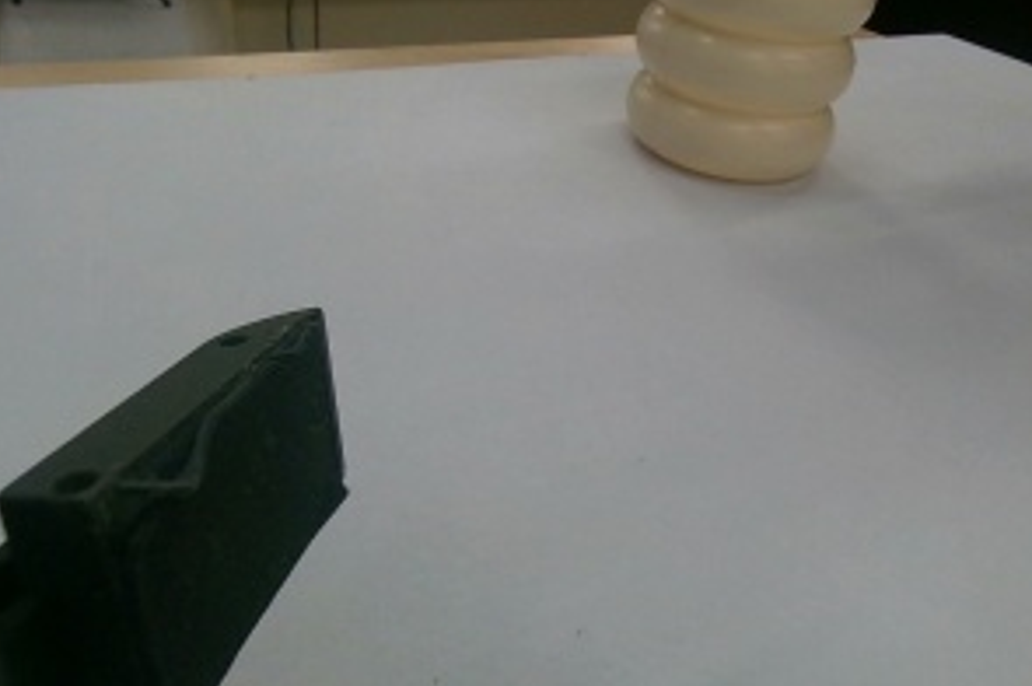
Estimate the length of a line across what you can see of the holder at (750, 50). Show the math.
True size: about 9.5 cm
Edge pixels: (640, 34), (850, 70)
Size in the image = sqrt((850 - 640)^2 + (70 - 34)^2) = 213 px
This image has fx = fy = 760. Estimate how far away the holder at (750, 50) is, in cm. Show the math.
Distance = focal length * true size / size in the image = 760 * 9.5 / 213 = 33.9 cm
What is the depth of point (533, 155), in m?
0.352
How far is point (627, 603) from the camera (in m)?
0.165
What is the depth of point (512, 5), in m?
1.595
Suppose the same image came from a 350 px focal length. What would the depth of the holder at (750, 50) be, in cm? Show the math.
Distance = focal length * true size / size in the image = 350 * 9.5 / 213 = 15.6 cm
